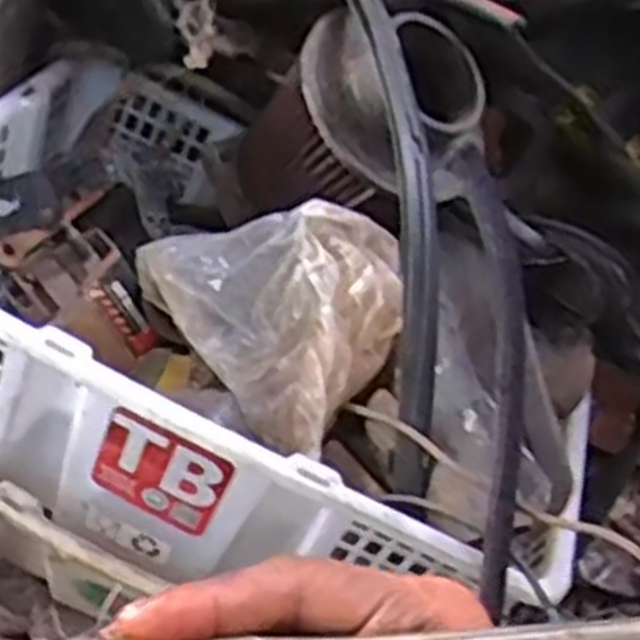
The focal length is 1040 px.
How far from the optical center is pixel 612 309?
706 millimetres

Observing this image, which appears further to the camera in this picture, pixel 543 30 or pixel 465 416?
pixel 543 30

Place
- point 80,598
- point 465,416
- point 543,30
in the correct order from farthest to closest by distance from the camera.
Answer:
point 543,30
point 80,598
point 465,416

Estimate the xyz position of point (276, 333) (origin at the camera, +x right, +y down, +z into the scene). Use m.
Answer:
(-0.027, 0.009, 0.638)

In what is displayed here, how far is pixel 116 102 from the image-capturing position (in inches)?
33.85

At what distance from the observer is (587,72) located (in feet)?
2.686

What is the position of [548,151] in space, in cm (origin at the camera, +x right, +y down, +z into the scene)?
(16.3, -12.0, 78.8)

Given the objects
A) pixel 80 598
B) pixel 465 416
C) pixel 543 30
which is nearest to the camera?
pixel 465 416

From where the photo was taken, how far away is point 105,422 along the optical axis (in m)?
0.599

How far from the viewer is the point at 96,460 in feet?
2.059

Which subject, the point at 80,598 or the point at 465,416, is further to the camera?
the point at 80,598

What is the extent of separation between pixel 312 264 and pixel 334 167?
94mm

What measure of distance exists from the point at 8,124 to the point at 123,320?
0.162 metres

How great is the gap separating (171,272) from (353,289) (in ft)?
0.389

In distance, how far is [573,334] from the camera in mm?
716

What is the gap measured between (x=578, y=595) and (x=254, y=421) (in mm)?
356

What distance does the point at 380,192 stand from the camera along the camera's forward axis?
2.233ft

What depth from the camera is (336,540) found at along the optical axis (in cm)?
60.1

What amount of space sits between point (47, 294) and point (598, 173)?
39.9 cm

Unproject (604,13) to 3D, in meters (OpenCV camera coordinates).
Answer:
(0.192, -0.207, 0.755)

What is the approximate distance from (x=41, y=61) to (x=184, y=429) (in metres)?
0.407

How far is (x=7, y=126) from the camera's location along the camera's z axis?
2.408ft
